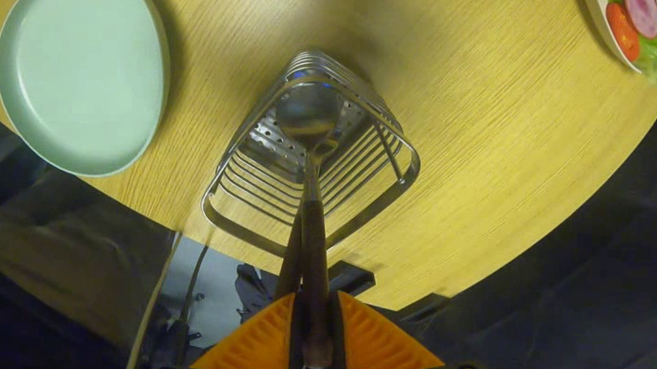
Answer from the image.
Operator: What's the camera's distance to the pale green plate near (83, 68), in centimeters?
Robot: The depth is 17.1 centimeters.
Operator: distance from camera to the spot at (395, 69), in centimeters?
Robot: That's 20.0 centimeters.
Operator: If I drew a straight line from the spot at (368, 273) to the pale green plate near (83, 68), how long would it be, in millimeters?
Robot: About 385 millimeters.
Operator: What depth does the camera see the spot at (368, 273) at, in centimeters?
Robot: Roughly 35.1 centimeters from the viewpoint.
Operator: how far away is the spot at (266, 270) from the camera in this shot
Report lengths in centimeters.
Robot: The camera is 34.8 centimeters from the spot at (266, 270).
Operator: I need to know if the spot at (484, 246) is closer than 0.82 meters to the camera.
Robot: yep
